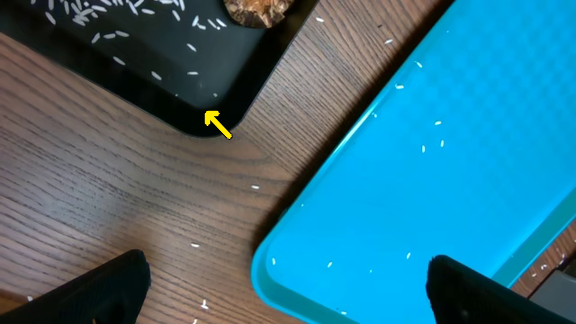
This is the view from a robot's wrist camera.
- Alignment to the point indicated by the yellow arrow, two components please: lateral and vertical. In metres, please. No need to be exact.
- Move 0.05 m to the left and 0.02 m up.
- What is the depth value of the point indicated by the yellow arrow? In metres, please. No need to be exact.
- Roughly 0.19 m from the viewpoint.
